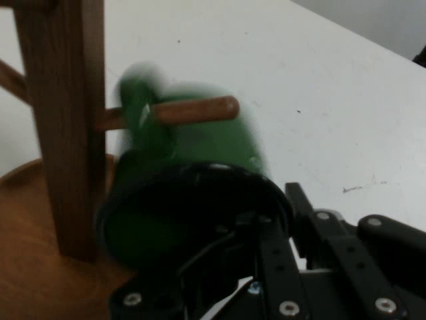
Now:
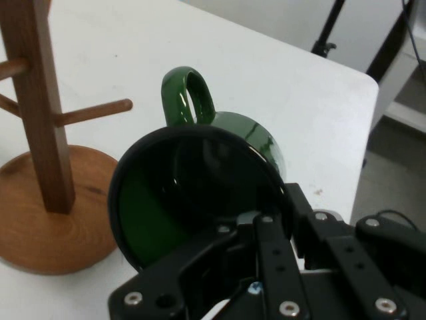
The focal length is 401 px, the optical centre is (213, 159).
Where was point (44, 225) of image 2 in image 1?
[54, 275]
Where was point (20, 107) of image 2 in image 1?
[30, 85]
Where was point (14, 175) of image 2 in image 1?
[22, 189]
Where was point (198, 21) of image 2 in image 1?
[284, 11]
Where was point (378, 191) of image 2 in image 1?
out of view
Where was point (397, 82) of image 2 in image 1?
out of view
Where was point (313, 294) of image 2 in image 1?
on the gripper
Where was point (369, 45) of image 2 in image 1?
out of view
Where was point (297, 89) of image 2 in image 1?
[413, 111]
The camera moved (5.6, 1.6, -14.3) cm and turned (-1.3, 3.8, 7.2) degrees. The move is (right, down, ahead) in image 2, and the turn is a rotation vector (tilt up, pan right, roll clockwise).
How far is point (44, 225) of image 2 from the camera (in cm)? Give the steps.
Match in image 1: (54, 275)
Lens distortion: small
Without the rotation = (54, 275) rotated by (1.3, -3.8, -7.2) degrees = (39, 289)
Disparity in y = 289 - 225 = 64 px
Pixels from centre = 289 - 159 = 130 px
Depth = (focal length × move down - pixels from centre × move ahead) / disparity = (401 × 1.6 - 130 × (-14.3)) / 64 = (641.6 - (-1859)) / 64 = 2500.6 / 64 = 39.1 cm
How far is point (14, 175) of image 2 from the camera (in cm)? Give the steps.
Match in image 1: (22, 189)
Lens distortion: small
Without the rotation = (22, 189) rotated by (1.3, -3.8, -7.2) degrees = (-6, 207)
Disparity in y = 207 - 175 = 32 px
Pixels from centre = 207 - 159 = 48 px
Depth = (focal length × move down - pixels from centre × move ahead) / disparity = (401 × 1.6 - 48 × (-14.3)) / 32 = (641.6 - (-686.4)) / 32 = 1328 / 32 = 41.5 cm
